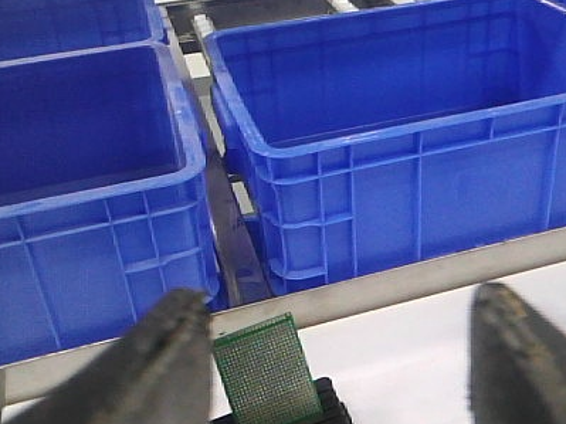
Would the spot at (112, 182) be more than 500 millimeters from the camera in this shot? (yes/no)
Yes.
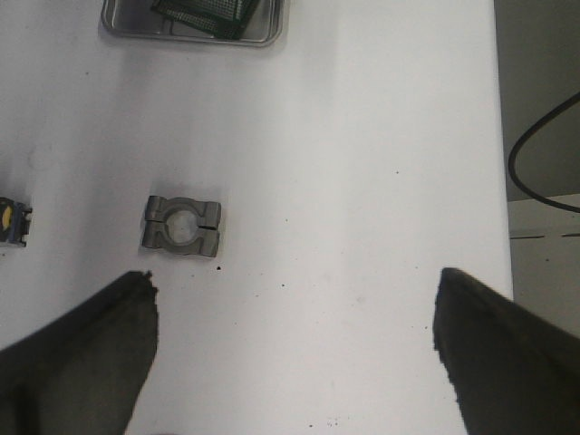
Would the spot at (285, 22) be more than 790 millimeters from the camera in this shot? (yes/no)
No.
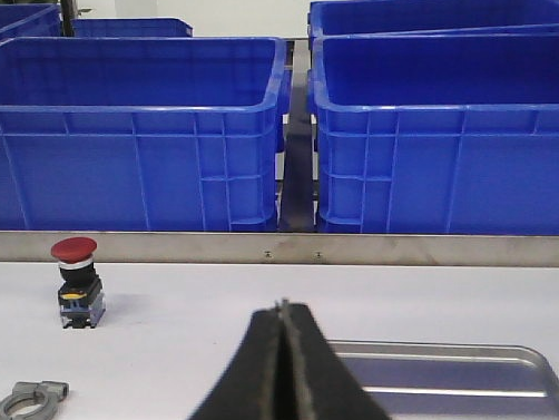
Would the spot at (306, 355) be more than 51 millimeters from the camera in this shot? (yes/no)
Yes.
